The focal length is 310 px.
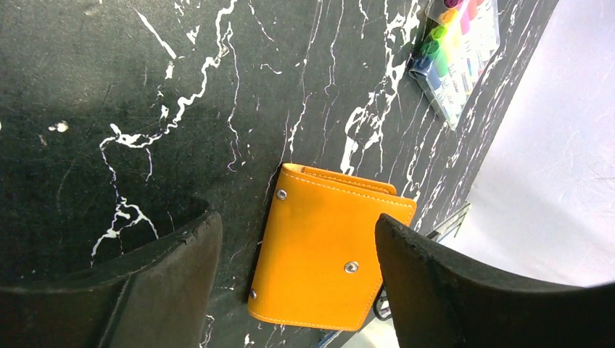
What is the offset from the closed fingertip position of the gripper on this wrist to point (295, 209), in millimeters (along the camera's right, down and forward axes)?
(-1, 1, 26)

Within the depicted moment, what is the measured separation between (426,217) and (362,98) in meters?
0.337

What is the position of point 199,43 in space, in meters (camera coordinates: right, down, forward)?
(-0.037, -0.049, 0.114)

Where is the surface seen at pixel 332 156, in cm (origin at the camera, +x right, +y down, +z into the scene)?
(2.1, -1.4, 21.1)

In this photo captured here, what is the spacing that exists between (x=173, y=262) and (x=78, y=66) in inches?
2.51

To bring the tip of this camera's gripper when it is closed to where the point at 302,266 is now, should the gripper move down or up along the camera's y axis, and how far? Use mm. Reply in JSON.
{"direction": "down", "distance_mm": 36}

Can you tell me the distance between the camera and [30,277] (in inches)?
4.14

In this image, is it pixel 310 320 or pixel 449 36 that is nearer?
pixel 310 320

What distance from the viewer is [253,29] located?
0.417ft

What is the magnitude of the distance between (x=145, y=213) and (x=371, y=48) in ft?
0.513

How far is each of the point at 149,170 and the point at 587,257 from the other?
76.8cm

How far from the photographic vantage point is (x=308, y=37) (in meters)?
0.150

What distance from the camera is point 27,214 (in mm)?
97

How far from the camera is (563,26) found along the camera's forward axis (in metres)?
0.549

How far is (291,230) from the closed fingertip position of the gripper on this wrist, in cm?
3.4

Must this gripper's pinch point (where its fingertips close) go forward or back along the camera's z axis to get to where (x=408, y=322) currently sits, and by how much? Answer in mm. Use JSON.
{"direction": "back", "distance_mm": 50}

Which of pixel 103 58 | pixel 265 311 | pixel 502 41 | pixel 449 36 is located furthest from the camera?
pixel 502 41

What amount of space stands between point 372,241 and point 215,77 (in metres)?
0.126

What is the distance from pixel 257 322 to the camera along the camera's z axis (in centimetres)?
23.3

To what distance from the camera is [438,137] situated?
0.361m

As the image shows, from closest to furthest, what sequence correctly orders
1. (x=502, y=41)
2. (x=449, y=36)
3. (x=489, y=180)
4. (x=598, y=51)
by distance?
(x=449, y=36), (x=502, y=41), (x=598, y=51), (x=489, y=180)

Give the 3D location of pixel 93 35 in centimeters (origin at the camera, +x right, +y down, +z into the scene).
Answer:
(-6.0, -4.1, 9.0)

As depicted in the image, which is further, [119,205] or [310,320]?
[310,320]

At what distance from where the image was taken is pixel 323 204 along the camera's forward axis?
0.175m

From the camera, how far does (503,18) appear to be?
353mm

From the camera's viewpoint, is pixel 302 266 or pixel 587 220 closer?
pixel 302 266

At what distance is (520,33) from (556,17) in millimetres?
207
